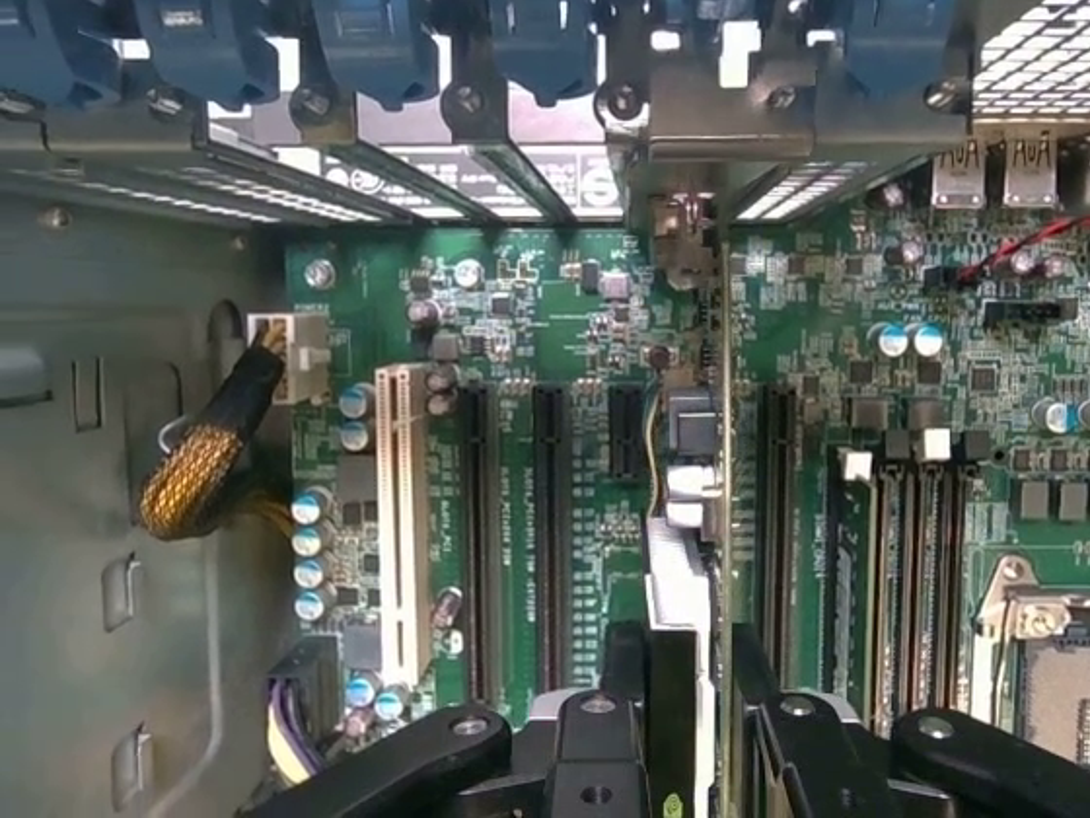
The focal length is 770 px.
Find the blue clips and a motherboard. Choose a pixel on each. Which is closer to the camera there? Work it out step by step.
Blue clips: pixel (370, 39), depth ≈ 8.7 cm
Motherboard: pixel (584, 546), depth ≈ 21.6 cm
Comparison: 8.7 < 21.6
Answer: blue clips
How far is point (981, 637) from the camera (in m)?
0.212
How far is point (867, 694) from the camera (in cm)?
21.4
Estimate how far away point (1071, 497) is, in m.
0.205
